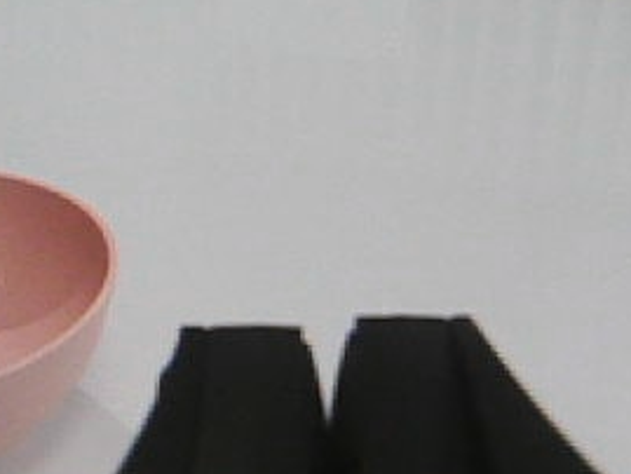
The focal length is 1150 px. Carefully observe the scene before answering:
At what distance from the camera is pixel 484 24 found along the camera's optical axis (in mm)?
765

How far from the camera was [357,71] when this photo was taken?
67.9 cm

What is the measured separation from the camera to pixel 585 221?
1.775 ft

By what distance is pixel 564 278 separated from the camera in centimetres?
49.8

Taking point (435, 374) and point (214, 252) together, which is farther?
point (214, 252)

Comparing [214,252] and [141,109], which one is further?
[141,109]

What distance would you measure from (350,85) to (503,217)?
0.518 ft

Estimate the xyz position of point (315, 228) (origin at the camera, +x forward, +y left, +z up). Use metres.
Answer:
(0.518, 0.000, 0.004)

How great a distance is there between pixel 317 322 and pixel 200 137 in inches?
6.67

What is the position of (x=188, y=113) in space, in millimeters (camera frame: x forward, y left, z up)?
(612, 68, 65)

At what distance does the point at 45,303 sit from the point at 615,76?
0.42m

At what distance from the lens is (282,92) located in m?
0.65

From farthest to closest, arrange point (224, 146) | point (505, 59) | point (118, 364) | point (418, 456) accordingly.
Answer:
point (505, 59)
point (224, 146)
point (118, 364)
point (418, 456)

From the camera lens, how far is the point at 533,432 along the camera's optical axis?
94 mm

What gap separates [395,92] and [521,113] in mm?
72

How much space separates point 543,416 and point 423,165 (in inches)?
19.14

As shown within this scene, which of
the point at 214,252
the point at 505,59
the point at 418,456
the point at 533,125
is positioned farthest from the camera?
the point at 505,59

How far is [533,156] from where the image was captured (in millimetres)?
598

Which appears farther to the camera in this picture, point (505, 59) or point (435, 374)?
point (505, 59)

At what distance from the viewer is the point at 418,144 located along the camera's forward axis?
1.969 ft

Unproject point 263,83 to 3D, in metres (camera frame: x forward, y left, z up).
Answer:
(0.656, 0.030, 0.088)

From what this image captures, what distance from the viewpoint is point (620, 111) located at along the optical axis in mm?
652

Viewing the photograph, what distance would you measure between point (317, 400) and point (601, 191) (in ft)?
1.61
